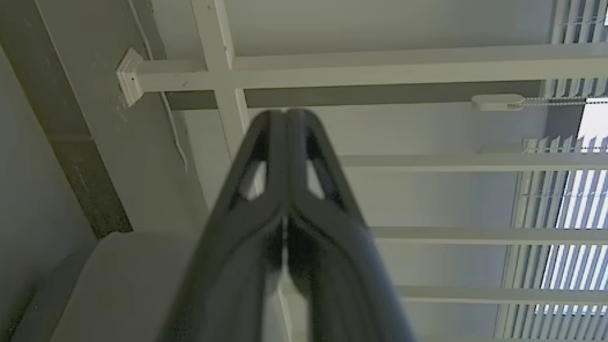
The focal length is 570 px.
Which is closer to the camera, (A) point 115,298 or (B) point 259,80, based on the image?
(A) point 115,298

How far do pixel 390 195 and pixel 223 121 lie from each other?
43.5 centimetres

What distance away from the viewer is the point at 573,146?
1050 mm

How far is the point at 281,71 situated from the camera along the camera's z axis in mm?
842

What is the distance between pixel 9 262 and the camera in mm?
720

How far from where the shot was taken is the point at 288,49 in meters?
1.089

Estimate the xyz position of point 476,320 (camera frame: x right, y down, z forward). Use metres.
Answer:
(0.398, 0.342, 1.391)

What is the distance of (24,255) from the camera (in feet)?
2.471

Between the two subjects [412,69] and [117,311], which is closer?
[117,311]

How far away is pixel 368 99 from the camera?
108.5cm

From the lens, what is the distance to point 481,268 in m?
1.284

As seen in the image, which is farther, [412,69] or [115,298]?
[412,69]

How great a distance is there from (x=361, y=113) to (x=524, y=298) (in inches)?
21.07

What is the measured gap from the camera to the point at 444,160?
998mm

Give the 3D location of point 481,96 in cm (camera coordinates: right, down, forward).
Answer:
(30.6, -13.0, 99.1)

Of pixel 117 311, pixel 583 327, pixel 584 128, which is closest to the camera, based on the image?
pixel 117 311

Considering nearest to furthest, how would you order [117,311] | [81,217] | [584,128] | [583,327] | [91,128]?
1. [117,311]
2. [91,128]
3. [81,217]
4. [584,128]
5. [583,327]

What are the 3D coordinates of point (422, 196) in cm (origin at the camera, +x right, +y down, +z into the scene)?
(24.0, 5.0, 118.6)

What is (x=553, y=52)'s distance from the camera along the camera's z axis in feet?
2.640

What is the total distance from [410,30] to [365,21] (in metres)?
0.085

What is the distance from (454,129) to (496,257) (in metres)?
0.316

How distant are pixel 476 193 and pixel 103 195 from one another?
713mm

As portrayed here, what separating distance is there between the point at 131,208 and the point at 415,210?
59.1 centimetres
